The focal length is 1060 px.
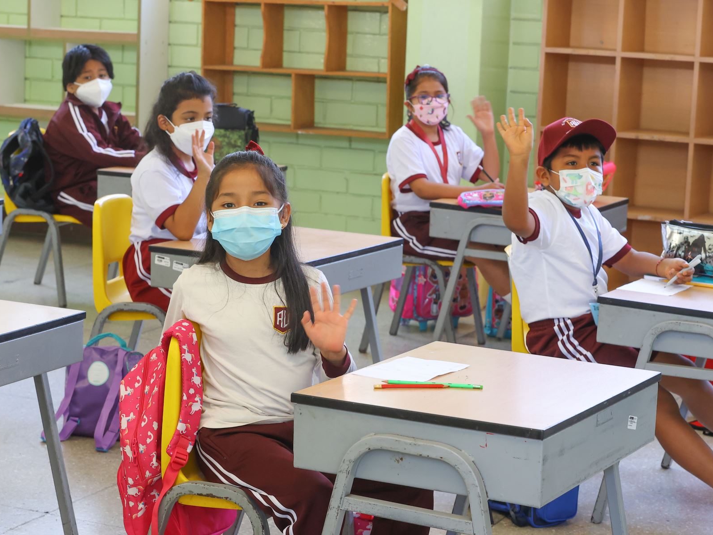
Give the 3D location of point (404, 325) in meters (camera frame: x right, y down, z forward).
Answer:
(0.24, 0.29, 5.24)

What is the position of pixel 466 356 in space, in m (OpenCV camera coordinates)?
(0.23, 0.18, 2.16)

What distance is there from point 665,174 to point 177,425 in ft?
13.1

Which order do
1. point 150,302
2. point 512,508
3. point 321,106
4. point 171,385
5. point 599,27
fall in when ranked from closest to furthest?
point 171,385 → point 512,508 → point 150,302 → point 599,27 → point 321,106

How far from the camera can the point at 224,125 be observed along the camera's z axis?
5.48 m

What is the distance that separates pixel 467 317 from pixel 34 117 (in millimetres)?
3343

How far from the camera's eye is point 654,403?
2.02 metres

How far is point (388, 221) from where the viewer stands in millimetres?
4690

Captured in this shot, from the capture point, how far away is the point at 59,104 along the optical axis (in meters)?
7.14

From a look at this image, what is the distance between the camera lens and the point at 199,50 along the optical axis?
6.73 metres

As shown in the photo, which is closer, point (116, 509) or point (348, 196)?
point (116, 509)

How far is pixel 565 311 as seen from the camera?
2985 millimetres

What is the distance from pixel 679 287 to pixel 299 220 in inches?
152

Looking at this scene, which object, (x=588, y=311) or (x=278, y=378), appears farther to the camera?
(x=588, y=311)

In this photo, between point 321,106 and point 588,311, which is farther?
point 321,106

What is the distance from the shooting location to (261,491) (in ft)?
6.69

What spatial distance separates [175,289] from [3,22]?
18.4 feet

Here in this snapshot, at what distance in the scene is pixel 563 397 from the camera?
1.86 metres

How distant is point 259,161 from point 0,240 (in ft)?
11.1

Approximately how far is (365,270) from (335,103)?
10.2 feet

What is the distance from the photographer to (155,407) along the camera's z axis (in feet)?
6.80

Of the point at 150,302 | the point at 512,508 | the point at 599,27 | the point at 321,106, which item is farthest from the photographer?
the point at 321,106

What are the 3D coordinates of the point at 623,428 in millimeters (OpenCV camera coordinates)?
(482, 291, 1907)
